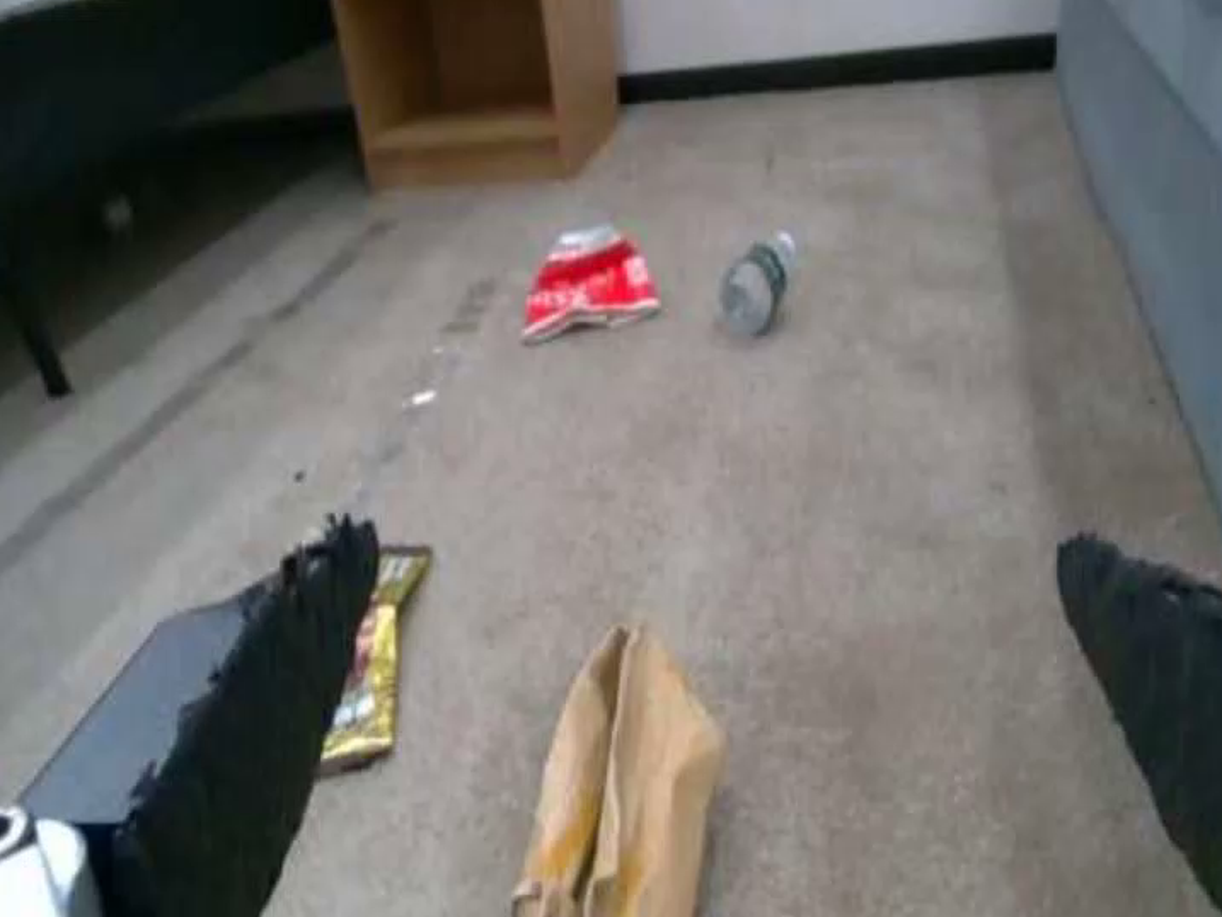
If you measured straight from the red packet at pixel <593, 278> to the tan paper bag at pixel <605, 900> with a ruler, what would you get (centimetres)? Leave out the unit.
70.9
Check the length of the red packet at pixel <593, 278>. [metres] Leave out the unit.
0.143
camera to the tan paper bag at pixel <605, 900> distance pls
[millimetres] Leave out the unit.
416
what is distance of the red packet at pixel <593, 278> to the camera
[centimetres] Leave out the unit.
101.1
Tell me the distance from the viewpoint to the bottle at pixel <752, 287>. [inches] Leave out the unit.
35.6
